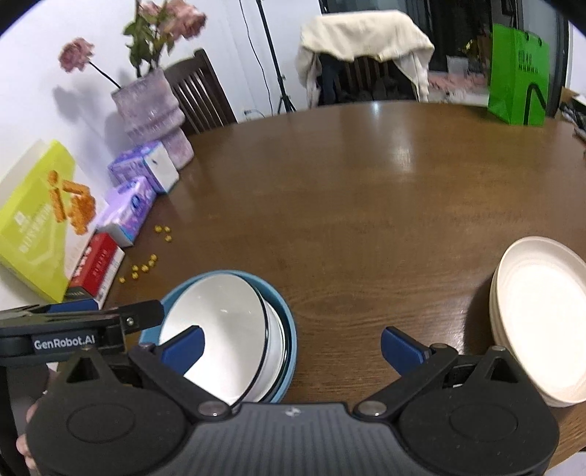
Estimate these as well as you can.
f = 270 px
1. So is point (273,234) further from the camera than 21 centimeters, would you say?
Yes.
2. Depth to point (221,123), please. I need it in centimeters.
100.8 centimeters.
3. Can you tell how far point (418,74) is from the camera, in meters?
1.029 meters.
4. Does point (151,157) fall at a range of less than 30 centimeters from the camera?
No.
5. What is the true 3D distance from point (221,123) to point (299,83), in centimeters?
80.4 centimeters.
